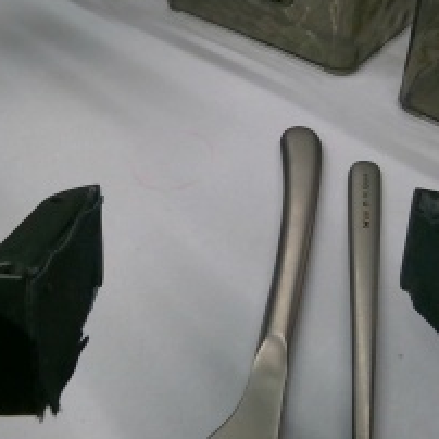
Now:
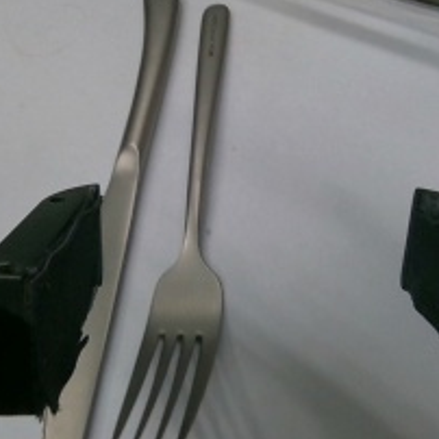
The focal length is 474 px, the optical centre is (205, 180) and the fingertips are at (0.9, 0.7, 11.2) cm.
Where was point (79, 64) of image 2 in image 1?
[207, 208]
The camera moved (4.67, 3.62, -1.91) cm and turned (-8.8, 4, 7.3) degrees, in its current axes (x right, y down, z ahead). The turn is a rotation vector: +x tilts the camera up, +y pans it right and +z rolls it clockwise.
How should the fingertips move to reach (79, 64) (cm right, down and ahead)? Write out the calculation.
Same point in image 1: (207, 208)
Lens distortion: small
With the camera's turn undone = (207, 208) rotated by (8.8, -4, -7.3) degrees = (173, 137)
Parallax in x = 173 - 79 = 94 px
Pixels from centre = 173 - 205 = -32 px
Depth = (focal length * move right - pixels from centre * move ahead) / parallax = (474 * 4.67 - (-32) * (-1.91)) / 94 = (2213.58 - 61.12) / 94 = 2152.46 / 94 = 22.9 cm
Right of the camera = (x - centre x) * depth / focal length = (79 - 205) * 22.9 / 474 = -6.1 cm
Down from the camera = (y - centre y) * depth / focal length = (64 - 180) * 22.9 / 474 = -5.6 cm
Offset = (right, down, depth) - fingertips = (-6.1, -5.6, 22.9) - (0.9, 0.7, 11.2) = (-7.0, -6.3, 11.7) cm
Is that point where the fingertips would close? no
